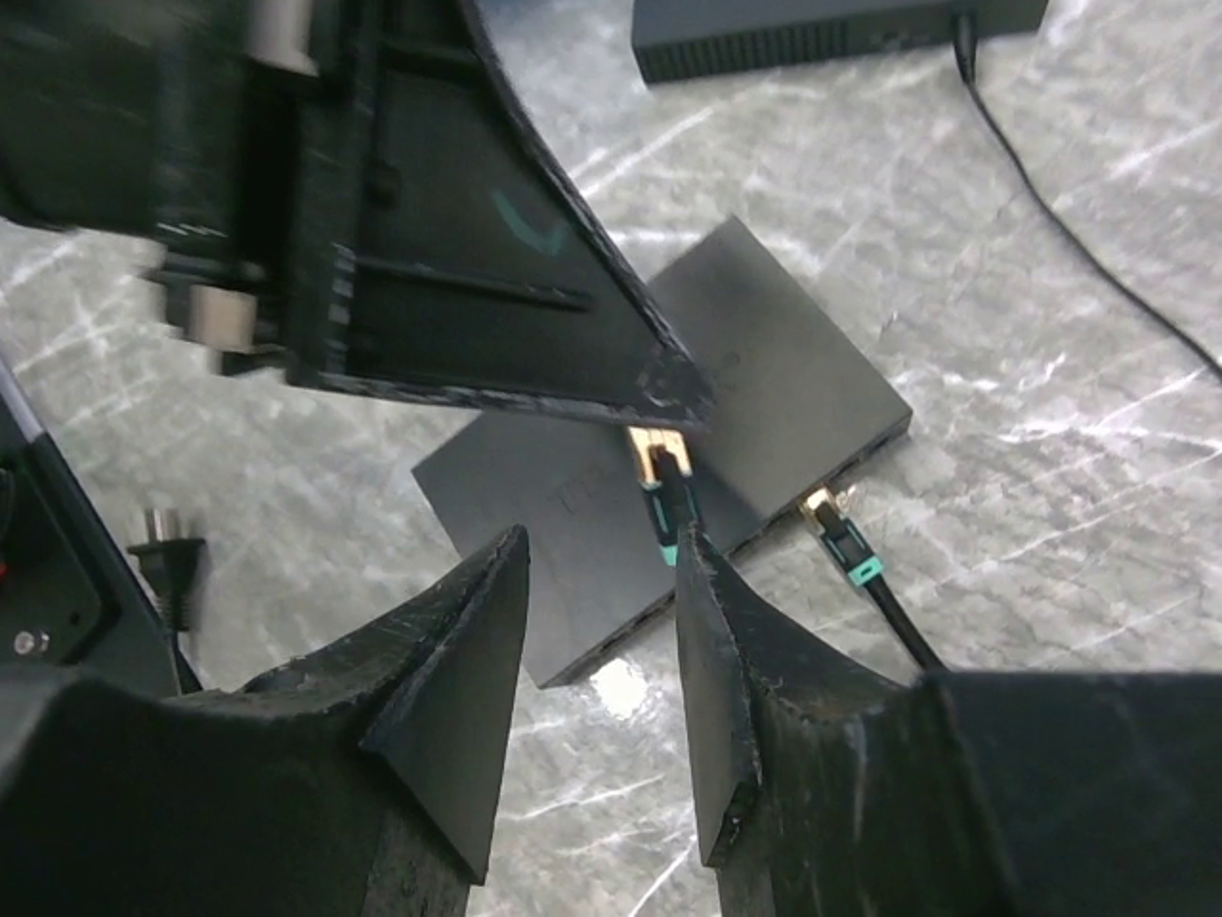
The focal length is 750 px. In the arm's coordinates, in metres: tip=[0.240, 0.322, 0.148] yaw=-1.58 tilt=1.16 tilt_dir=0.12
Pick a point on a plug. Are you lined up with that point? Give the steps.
Plug: pixel (661, 478)
Spot straight below the gripper: (722, 598)
Offset right in the image ≈ 0.007 m, ignoring height (the point only appears left of the landing spot because of the viewpoint)
Offset up in the image ≈ 0.019 m
Image right, in the arm's axes = (cos(yaw), sin(yaw)) = (cos(-1.58), sin(-1.58)) = (-0.009, -1.000)
Image up, in the arm's axes = (-sin(yaw), cos(yaw)) = (1.000, -0.009)
Move = offset right × image right + offset up × image up = 0.007 × (-0.009, -1.000) + 0.019 × (1.000, -0.009) = (0.019, -0.007) m
New position = tip + move = (0.240, 0.322) + (0.019, -0.007) = (0.259, 0.315) m
Distance to move = √(0.019² + (-0.007)²) = 0.02025 m
Lined up (within 0.02 m)? 0.02025 ≥ 0.02, so no
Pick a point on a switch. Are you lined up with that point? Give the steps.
Switch: pixel (764, 411)
Spot straight below the gripper: (722, 598)
Offset right in the image ≈ 0.021 m
Offset up in the image ≈ 0.061 m
Image right, in the arm's axes = (cos(yaw), sin(yaw)) = (cos(-1.58), sin(-1.58)) = (-0.009, -1.000)
Image up, in the arm's axes = (-sin(yaw), cos(yaw)) = (1.000, -0.009)
Move = offset right × image right + offset up × image up = 0.021 × (-0.009, -1.000) + 0.061 × (1.000, -0.009) = (0.061, -0.022) m
New position = tip + move = (0.240, 0.322) + (0.061, -0.022) = (0.301, 0.300) m
Distance to move = √(0.061² + (-0.022)²) = 0.065 m
Lined up (within 0.02 m)? 0.065 ≥ 0.02, so no
